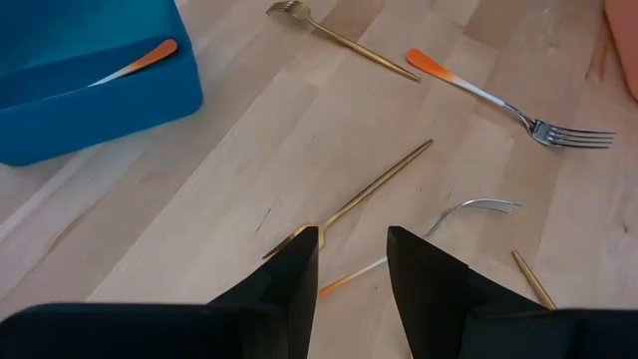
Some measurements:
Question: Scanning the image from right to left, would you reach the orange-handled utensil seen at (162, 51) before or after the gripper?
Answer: After

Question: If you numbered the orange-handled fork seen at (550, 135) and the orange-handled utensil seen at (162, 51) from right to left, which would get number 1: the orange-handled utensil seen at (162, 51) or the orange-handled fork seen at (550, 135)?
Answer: The orange-handled fork

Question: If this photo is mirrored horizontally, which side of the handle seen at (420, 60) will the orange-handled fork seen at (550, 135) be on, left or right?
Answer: Left

